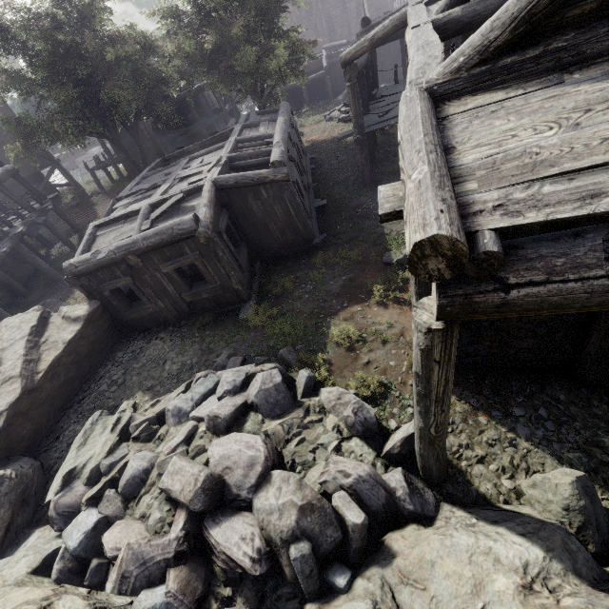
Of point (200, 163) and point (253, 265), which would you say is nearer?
point (253, 265)

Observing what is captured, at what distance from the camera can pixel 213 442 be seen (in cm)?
539

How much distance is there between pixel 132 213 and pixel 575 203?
1121 cm

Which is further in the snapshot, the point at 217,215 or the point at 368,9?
the point at 368,9

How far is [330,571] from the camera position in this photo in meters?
3.83

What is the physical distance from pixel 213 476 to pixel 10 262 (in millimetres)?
20001

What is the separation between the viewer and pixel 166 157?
15422 millimetres

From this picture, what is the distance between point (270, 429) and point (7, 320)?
10.7 metres

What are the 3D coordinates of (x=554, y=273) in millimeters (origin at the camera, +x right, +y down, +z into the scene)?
(1735, -215, 2115)

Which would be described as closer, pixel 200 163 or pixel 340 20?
pixel 200 163

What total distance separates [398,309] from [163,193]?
8.63 meters

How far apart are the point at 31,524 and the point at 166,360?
4.26 meters

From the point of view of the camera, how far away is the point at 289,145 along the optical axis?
1249 cm

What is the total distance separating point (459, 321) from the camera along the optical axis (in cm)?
271

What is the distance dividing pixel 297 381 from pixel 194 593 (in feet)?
11.8

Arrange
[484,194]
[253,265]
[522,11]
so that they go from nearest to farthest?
1. [484,194]
2. [522,11]
3. [253,265]

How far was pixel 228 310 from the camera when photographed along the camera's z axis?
9.84m

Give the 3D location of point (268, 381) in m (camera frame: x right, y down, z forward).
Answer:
(-0.70, 1.50, 5.96)

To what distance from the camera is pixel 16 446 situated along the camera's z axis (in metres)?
7.21

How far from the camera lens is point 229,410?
564 cm

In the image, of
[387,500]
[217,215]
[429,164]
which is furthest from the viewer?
[217,215]

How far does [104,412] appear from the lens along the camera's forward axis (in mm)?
7805

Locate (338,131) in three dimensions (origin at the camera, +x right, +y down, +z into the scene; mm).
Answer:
(2423, -12390, 21844)
